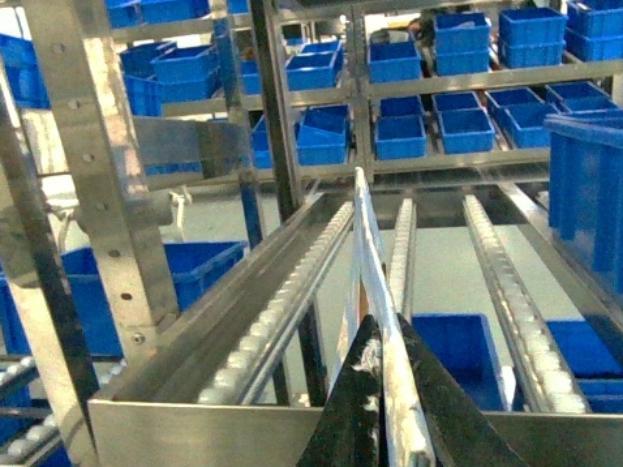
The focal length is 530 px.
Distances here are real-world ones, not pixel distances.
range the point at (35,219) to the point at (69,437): 26.7 centimeters.
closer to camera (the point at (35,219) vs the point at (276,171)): The point at (35,219).
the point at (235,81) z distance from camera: 108.4 centimeters.
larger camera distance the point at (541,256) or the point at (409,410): The point at (541,256).
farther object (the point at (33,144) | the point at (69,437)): The point at (69,437).
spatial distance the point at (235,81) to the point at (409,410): 108.1 centimeters.
